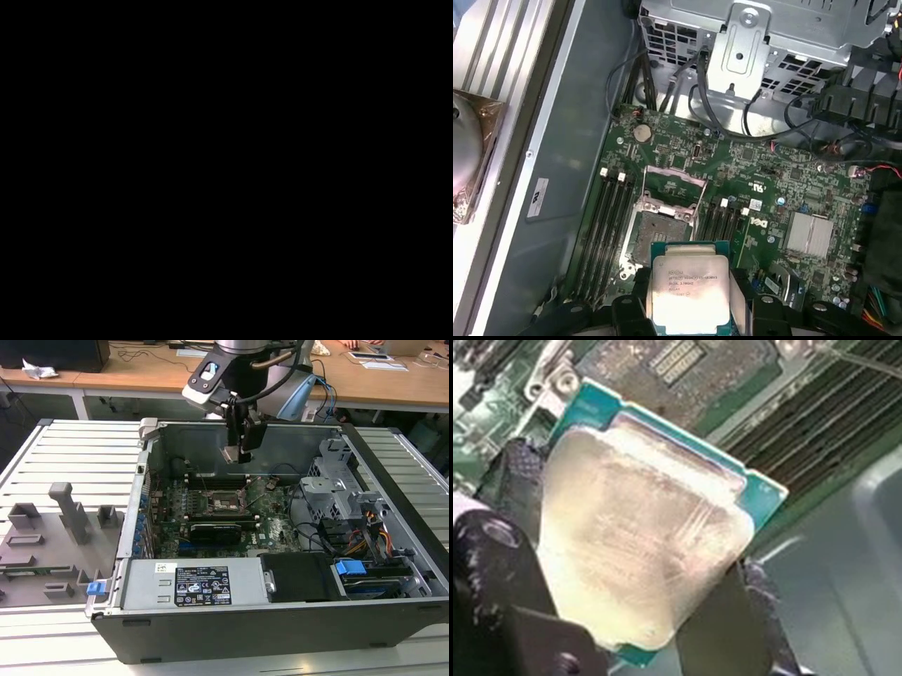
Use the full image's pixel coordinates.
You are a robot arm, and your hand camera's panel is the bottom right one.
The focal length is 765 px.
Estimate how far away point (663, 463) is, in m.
0.138
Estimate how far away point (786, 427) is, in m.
0.302
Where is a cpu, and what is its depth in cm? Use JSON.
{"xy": [637, 546], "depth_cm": 14.7}
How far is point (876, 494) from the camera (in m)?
0.308
